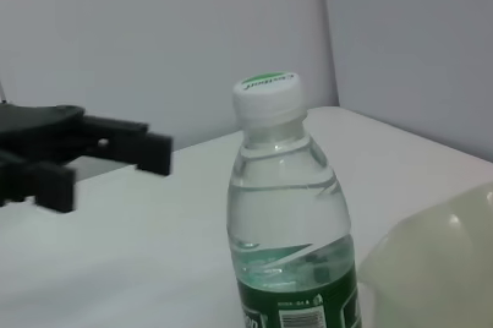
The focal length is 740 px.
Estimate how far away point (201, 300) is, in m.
0.52
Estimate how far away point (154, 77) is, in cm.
79.7
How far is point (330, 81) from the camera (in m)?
0.84
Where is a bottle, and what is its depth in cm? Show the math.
Pixel: (288, 214)
Edge pixels: (232, 255), (351, 241)
Size in pixels = √((351 − 232)² + (255 − 241)²) = 120 px
Real size ≈ 5.7 cm
Distance = focal length × real size / size in pixels = 740 × 5.7 / 120 = 35.1 cm
